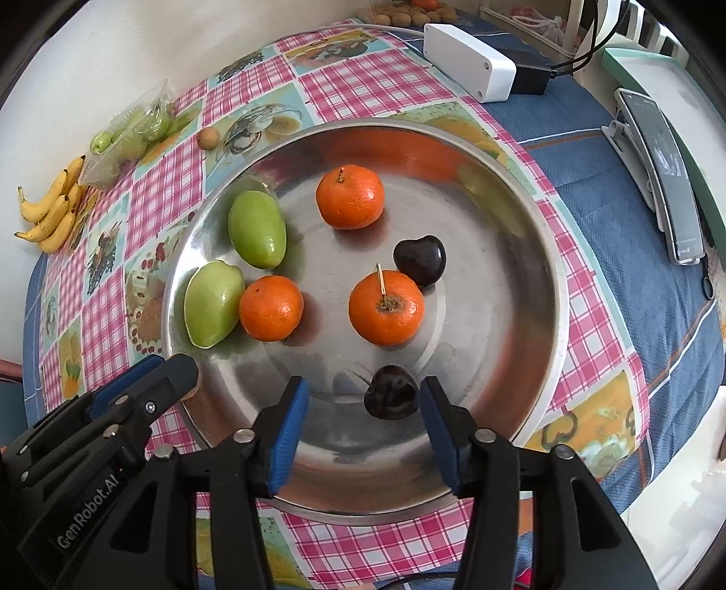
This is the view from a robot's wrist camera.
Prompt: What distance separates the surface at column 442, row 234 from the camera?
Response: 6 in

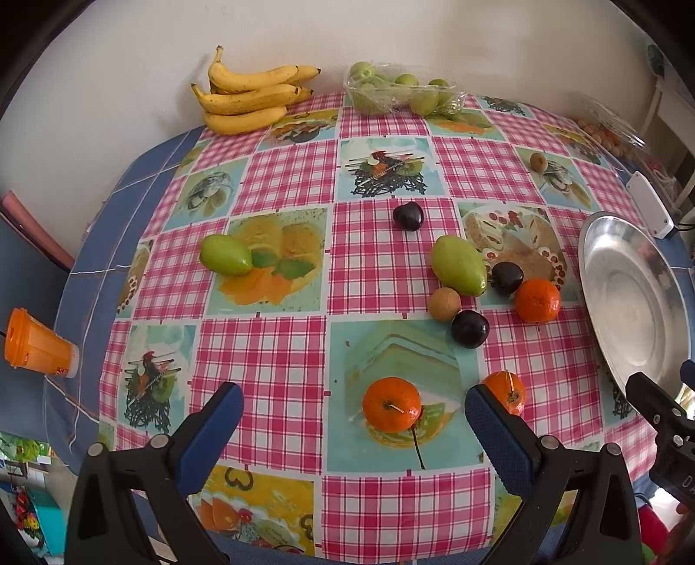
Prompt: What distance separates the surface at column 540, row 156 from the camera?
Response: 9 in

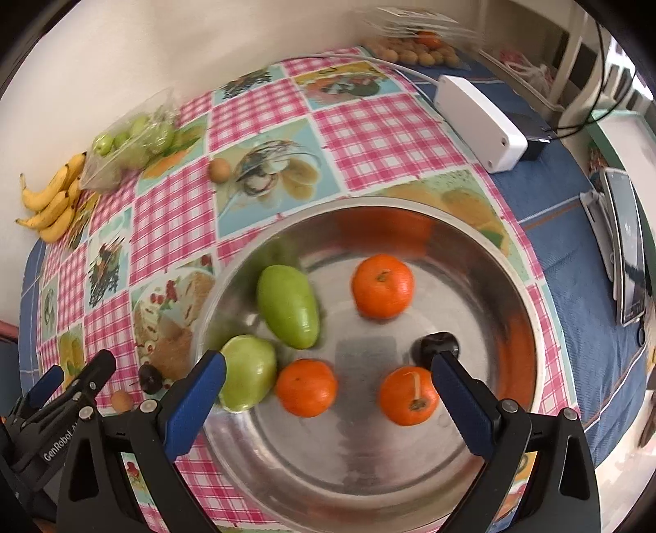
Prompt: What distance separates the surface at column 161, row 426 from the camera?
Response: 2 in

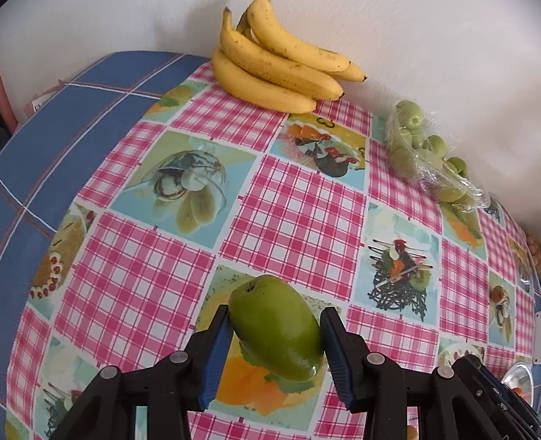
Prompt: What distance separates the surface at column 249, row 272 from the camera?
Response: 8 in

